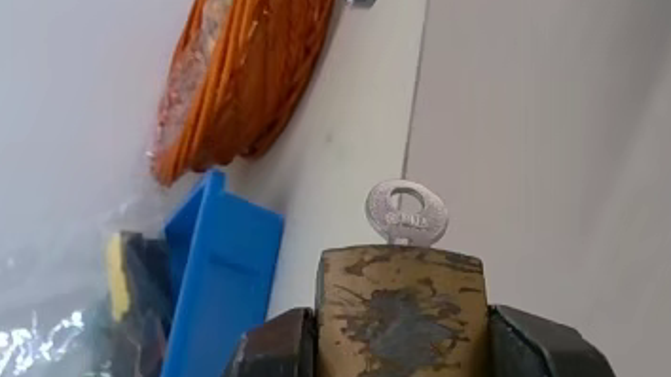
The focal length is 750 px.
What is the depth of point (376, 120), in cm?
40.0
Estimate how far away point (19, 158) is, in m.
0.640
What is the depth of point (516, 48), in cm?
28.9
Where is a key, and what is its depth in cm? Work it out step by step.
Location: (404, 213)
Edge pixels: (364, 212), (446, 212)
Size in pixels = 446 − 364 = 82 px
True size ≈ 1.3 cm
Depth = focal length × true size ÷ size in pixels = 750 × 1.3 ÷ 82 = 11.9 cm
